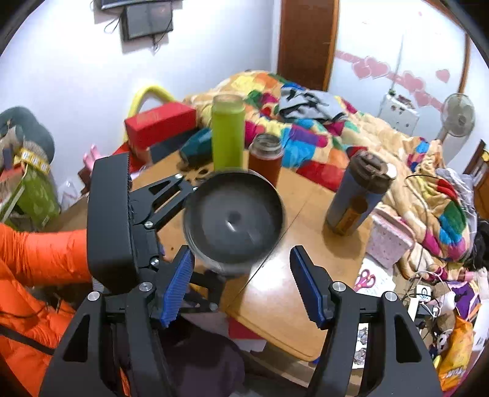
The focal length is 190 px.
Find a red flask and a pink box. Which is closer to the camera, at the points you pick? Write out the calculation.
Red flask: pixel (265, 158), depth ≈ 29.5 cm
Pink box: pixel (388, 238), depth ≈ 40.6 cm
Compare the depths: 29.5 < 40.6
Closer to the camera: red flask
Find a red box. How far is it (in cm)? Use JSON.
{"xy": [158, 123], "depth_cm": 60.1}
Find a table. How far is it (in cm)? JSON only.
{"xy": [290, 293], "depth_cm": 26.0}
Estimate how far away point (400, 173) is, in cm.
52.9
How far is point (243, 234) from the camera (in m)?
0.138
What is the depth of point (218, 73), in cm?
168.2
